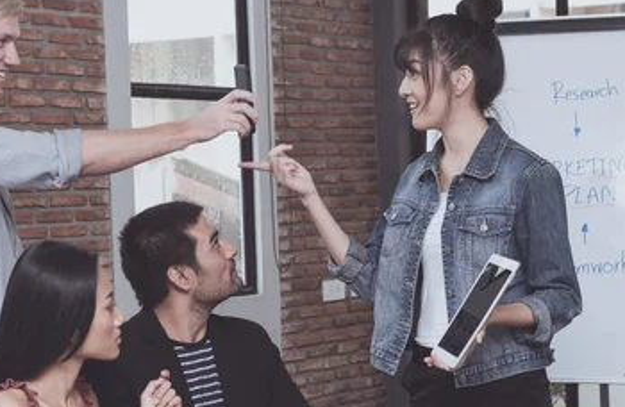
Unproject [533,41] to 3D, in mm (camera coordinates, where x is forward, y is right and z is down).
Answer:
(4873, 714, -523)

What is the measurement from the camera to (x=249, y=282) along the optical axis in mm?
5980

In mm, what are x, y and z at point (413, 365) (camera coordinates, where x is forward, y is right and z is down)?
(3320, 225, 360)

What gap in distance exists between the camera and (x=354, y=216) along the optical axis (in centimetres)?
640

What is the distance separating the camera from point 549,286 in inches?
125

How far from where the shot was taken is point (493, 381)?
10.5 ft

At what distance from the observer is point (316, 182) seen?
6.19 meters

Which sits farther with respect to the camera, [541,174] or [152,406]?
[541,174]

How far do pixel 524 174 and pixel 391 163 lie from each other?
323cm

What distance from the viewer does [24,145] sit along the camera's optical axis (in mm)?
2934

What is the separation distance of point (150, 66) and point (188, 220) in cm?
246

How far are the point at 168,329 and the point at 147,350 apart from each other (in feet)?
0.34

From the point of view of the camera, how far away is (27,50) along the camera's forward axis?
16.1 ft

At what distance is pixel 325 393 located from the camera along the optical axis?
20.4 feet

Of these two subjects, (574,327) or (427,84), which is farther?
(574,327)

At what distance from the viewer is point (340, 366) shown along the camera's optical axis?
633cm

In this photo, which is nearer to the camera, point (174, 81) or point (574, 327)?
point (574, 327)

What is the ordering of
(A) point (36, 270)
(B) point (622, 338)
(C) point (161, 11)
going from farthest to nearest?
(C) point (161, 11)
(B) point (622, 338)
(A) point (36, 270)

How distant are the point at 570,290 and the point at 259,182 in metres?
2.91

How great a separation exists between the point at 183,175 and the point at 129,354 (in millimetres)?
2793

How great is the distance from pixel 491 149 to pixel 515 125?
5.30 ft

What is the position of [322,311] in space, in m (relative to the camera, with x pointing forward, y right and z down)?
(6.27, 0.04, 0.46)

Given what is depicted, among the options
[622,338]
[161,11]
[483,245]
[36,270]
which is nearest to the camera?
[36,270]
